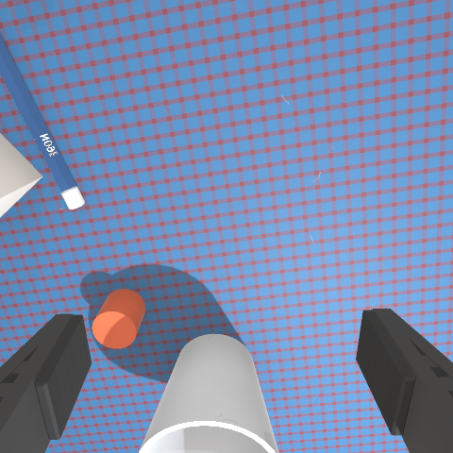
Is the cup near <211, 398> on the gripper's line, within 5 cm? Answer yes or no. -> no
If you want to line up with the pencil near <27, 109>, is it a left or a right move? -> left
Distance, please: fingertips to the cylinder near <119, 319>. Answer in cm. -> 16.1 cm
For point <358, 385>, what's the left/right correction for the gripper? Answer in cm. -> 10.1 cm to the right
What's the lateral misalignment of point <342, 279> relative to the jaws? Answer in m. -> 0.080 m to the right
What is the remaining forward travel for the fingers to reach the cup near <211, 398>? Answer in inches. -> 3.1 in
